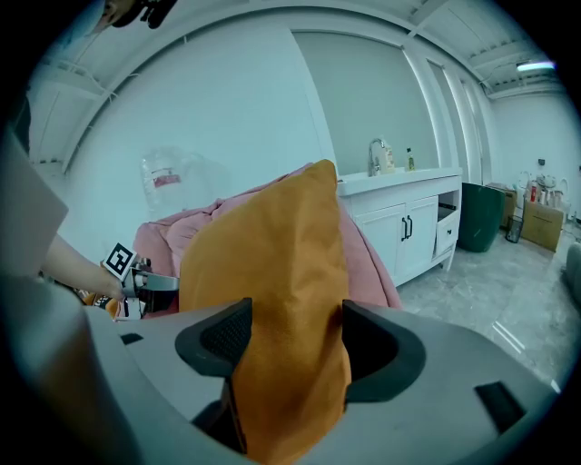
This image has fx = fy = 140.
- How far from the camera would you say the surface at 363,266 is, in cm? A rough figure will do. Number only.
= 17
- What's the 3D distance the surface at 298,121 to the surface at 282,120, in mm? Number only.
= 109
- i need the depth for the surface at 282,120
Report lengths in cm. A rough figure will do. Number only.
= 80
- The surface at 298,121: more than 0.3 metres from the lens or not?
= yes
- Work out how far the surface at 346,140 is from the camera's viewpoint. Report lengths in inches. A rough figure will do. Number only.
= 38
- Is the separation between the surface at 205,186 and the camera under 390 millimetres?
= no
